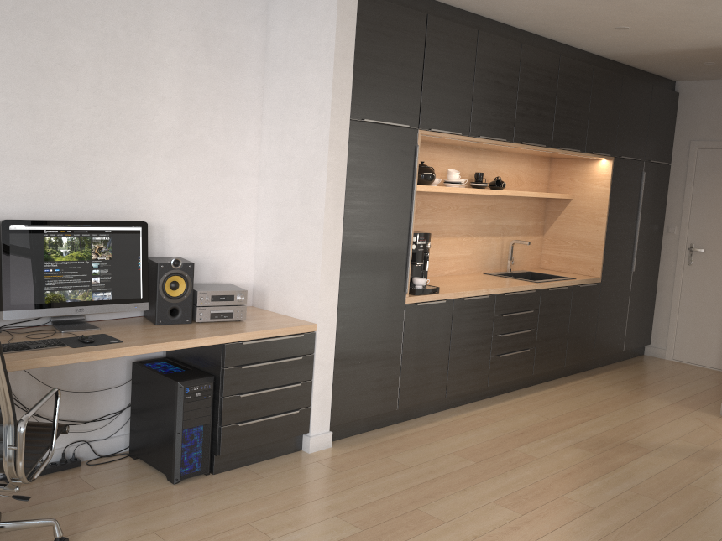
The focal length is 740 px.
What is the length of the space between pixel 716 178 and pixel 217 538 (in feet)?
19.2

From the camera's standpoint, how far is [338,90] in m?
4.05

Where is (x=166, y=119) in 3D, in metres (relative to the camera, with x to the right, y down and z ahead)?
(-1.05, -0.82, 3.99)

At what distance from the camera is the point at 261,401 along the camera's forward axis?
3.96 meters

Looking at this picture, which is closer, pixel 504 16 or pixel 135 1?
pixel 135 1

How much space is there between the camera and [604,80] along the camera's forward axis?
6.15 m

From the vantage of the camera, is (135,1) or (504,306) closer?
(135,1)

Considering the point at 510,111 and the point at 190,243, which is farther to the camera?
the point at 510,111

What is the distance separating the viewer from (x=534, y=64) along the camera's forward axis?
17.7 ft

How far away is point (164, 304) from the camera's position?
12.6 ft

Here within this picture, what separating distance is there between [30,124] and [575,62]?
4074 mm

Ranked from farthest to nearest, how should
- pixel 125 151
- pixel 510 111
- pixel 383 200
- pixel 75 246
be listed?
pixel 510 111
pixel 383 200
pixel 125 151
pixel 75 246

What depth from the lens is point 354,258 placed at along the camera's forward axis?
4323 mm

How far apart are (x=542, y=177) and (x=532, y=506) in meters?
3.72

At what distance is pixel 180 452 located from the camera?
367 cm

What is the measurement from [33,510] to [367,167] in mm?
2459

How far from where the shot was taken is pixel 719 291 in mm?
7075

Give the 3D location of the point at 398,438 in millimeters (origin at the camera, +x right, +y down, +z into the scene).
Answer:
(229, 1035, 4614)

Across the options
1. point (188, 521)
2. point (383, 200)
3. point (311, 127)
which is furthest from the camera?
point (383, 200)

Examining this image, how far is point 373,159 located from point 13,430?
247 centimetres

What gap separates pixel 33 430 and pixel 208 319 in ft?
3.89

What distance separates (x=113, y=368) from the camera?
3.97 m

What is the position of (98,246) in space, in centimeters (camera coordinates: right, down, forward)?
(-130, -12, 365)
